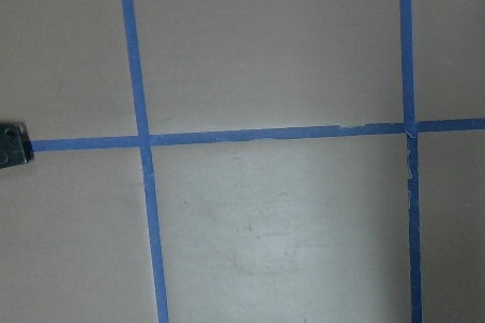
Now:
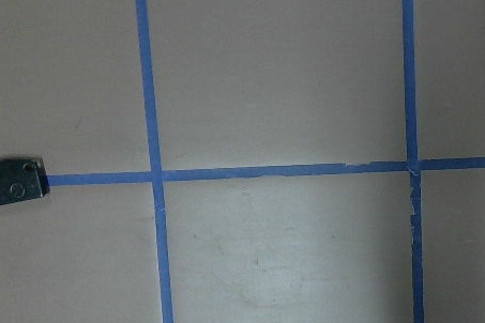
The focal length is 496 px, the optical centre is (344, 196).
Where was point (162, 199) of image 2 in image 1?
[150, 164]
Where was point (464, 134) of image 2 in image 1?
[463, 94]
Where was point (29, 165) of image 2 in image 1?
[11, 130]
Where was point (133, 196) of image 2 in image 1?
[120, 161]
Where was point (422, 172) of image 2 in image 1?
[419, 134]
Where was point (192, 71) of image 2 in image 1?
[178, 29]
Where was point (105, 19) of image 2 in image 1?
out of view
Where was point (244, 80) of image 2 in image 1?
[233, 38]
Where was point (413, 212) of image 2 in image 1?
[410, 176]
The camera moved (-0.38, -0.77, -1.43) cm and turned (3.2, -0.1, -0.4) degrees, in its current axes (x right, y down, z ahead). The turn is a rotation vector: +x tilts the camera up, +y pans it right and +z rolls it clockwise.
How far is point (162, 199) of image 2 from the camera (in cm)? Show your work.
In image 1: (150, 164)
Lens distortion: small
Without the rotation = (150, 164) rotated by (-3.2, 0.1, 0.4) degrees = (152, 190)
Parallax in x = 152 - 162 = -10 px
Pixels from centre = 152 - 344 = -192 px
Depth = (focal length × move right - pixels from centre × move ahead) / parallax = (496 × (-0.38) - (-192) × (-1.43)) / (-10) = (-188.48 - 274.56) / (-10) = -463.04 / (-10) = 46.3 cm
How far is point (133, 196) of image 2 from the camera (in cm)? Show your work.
In image 1: (120, 161)
Lens distortion: small
Without the rotation = (120, 161) rotated by (-3.2, 0.1, 0.4) degrees = (122, 187)
Parallax in x = 122 - 133 = -11 px
Pixels from centre = 122 - 344 = -222 px
Depth = (focal length × move right - pixels from centre × move ahead) / parallax = (496 × (-0.38) - (-222) × (-1.43)) / (-11) = (-188.48 - 317.46) / (-11) = -505.94 / (-11) = 46.0 cm
